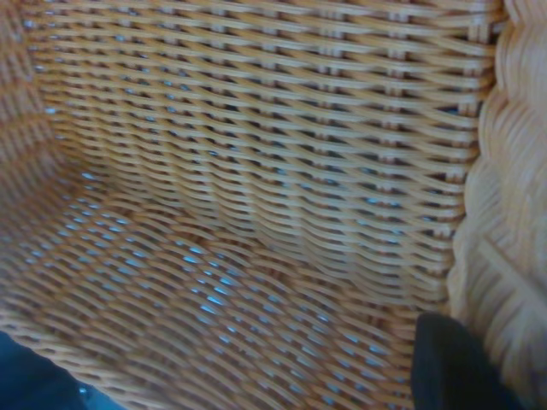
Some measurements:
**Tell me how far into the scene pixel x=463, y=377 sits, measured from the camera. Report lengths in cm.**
9.0 centimetres or so.

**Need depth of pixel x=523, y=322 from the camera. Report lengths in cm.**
The depth is 10.1 centimetres.

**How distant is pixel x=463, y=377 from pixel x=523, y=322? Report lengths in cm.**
Straight line: 2.1 centimetres.

